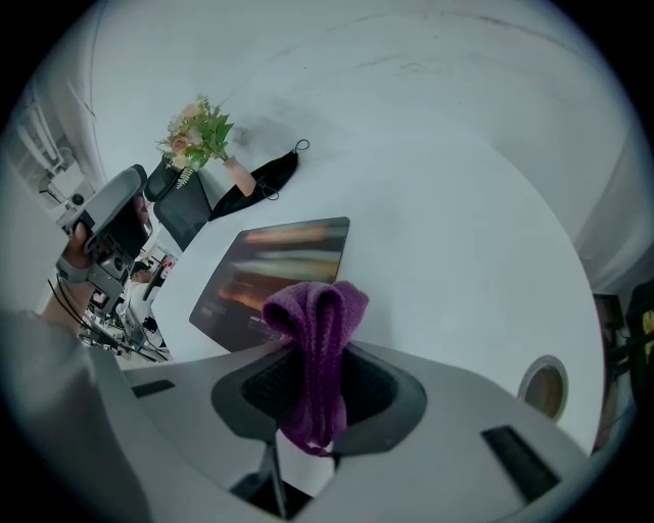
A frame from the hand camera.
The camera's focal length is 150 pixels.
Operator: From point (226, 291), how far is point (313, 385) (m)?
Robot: Around 0.195 m.
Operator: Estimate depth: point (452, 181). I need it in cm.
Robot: Depth: 18.5 cm.
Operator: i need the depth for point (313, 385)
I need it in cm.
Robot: Estimated at 8.9 cm.
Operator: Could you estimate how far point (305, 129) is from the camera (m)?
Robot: 0.359 m, roughly.
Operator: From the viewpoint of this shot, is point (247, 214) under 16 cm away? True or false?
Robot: False.
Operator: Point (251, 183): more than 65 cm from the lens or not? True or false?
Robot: False.
